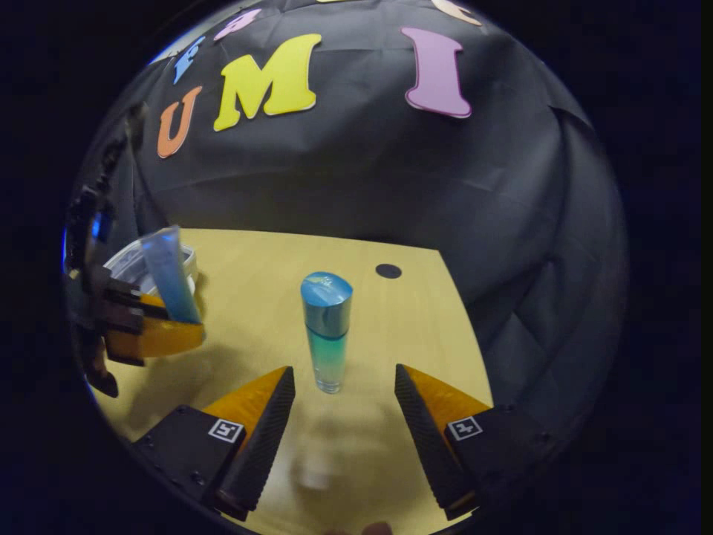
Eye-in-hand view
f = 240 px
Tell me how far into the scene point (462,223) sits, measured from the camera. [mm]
655 millimetres

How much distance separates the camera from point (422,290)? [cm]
49.3 centimetres

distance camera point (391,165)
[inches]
22.8 inches

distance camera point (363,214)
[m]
0.669 metres

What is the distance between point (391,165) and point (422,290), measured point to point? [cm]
36.3 centimetres

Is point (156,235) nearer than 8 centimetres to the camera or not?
no

